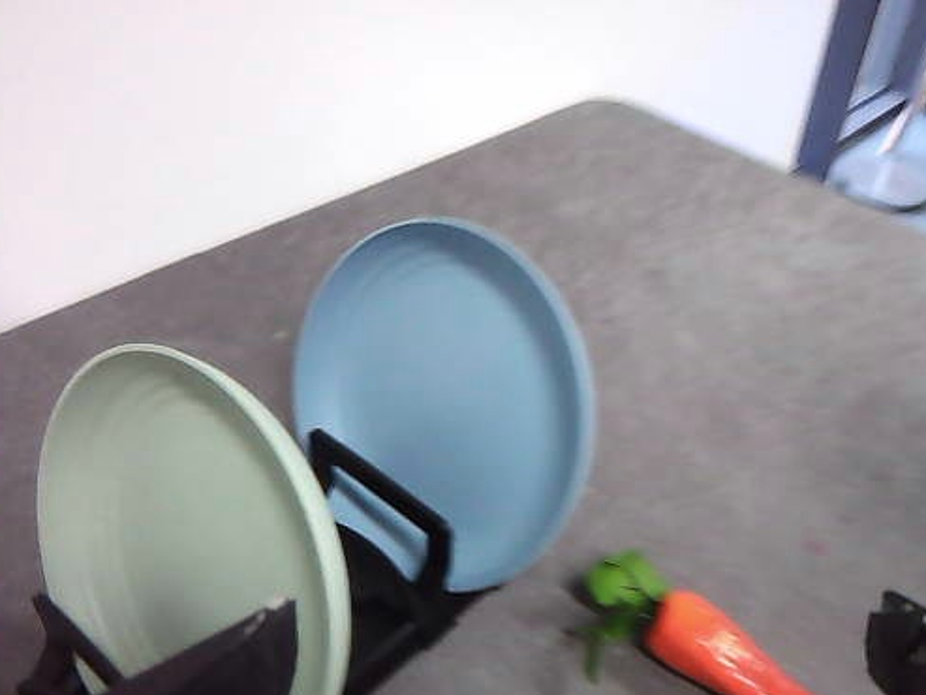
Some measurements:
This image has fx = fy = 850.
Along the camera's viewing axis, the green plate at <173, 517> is 0.401 m out.
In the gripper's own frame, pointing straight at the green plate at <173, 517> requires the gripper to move down.
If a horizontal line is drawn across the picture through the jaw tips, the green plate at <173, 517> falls above it.
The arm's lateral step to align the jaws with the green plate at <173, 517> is 0.194 m to the left.
